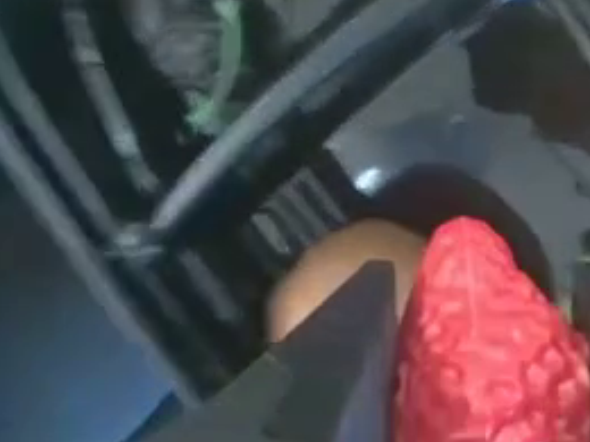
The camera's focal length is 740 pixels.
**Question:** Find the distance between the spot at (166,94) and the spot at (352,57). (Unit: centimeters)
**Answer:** 6.0

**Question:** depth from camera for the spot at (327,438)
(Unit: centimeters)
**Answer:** 6.5

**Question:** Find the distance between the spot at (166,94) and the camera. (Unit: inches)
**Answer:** 7.5

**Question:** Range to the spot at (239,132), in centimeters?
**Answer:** 16.4

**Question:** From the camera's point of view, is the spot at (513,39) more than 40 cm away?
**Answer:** No.

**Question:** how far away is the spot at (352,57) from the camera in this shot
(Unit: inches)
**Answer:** 5.9

